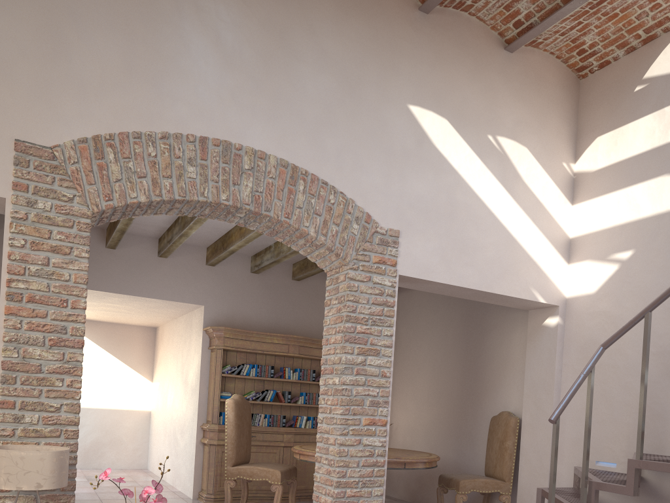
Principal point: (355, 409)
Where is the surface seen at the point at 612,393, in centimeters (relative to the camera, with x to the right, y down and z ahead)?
(221, -14, 509)

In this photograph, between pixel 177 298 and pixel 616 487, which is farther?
pixel 177 298

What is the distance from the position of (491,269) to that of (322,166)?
1.72 m

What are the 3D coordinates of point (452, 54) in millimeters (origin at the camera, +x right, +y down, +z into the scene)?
(796, -2909, 4850)

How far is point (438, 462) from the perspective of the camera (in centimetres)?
716

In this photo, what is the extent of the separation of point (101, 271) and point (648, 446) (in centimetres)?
556

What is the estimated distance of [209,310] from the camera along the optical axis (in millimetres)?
6867

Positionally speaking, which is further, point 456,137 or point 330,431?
point 456,137

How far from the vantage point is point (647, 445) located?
4776 mm

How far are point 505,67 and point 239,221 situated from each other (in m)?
2.78

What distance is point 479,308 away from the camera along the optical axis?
6.66 m

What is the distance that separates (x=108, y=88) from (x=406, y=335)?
4.92 metres

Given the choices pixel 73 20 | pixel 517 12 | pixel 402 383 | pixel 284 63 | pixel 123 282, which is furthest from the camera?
pixel 402 383

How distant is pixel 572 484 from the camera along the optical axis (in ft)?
17.7

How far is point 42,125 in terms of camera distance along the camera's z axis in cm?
345

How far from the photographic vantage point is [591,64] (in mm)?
5361

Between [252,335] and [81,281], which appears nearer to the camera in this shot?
[81,281]

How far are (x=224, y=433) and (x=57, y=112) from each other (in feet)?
12.4

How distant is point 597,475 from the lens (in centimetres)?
463

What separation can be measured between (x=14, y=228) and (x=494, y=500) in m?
4.91

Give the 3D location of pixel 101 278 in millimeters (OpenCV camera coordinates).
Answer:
(-2697, -1401, 6297)

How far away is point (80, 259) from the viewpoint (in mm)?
3566

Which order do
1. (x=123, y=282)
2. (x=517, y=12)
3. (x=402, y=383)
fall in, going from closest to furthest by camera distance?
1. (x=517, y=12)
2. (x=123, y=282)
3. (x=402, y=383)
